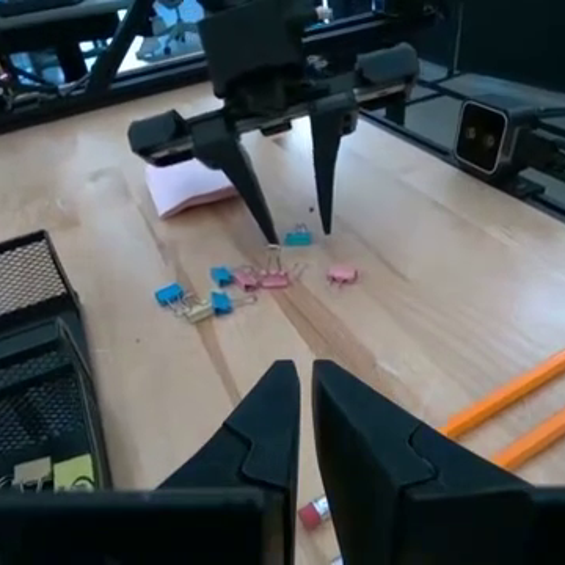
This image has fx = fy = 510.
What is the current distance between the fingertips and the pencils at 553,369 (meters)?
Approximately 0.170 m
